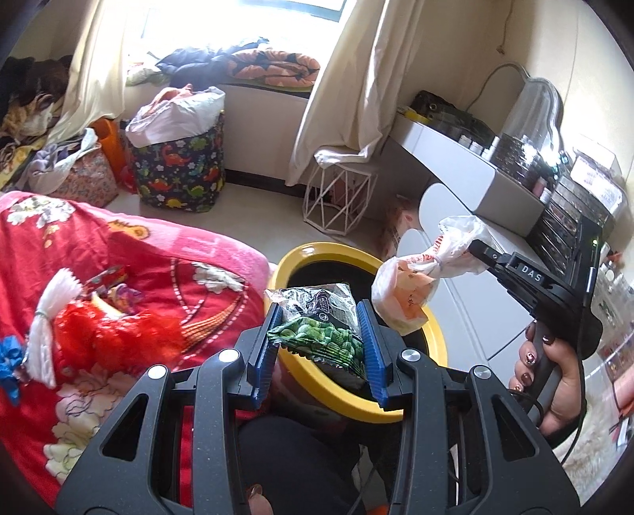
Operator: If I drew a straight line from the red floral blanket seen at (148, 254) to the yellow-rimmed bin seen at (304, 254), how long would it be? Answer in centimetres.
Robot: ~22.0 cm.
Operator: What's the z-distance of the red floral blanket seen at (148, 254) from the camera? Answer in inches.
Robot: ~10.9 in.
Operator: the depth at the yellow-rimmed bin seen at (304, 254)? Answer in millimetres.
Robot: ~330 mm.
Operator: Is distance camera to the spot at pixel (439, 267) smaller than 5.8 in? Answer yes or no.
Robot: No.
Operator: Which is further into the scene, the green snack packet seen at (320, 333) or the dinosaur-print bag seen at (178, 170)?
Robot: The dinosaur-print bag.
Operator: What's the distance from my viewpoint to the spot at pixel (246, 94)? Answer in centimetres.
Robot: ~112.0 cm.
